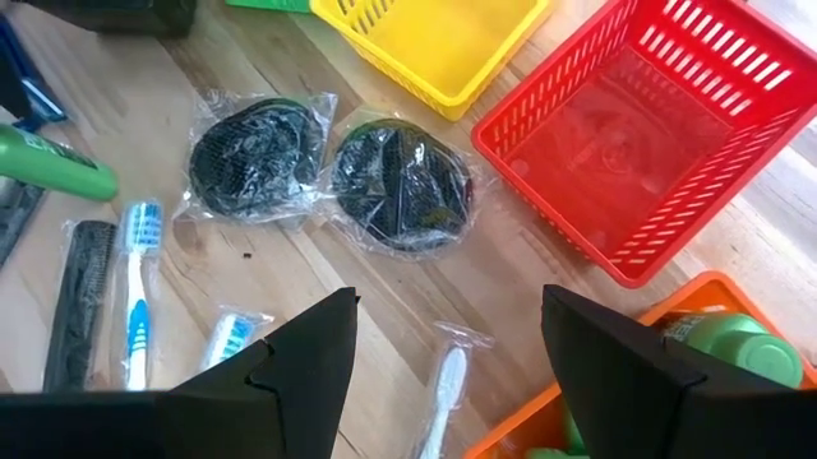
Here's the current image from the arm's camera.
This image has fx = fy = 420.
Operator: Poking the green bottle seen at (x=38, y=161) so it drifts toward the bagged toothbrush seen at (x=464, y=339): left or right side, as the camera sees it?
Robot: left
Operator: Copying the photo's arrangement of the bagged toothbrush seen at (x=464, y=339) and the green bottle seen at (x=38, y=161) onto a shelf, which side would the bagged toothbrush seen at (x=464, y=339) occupy, left or right?
Robot: right
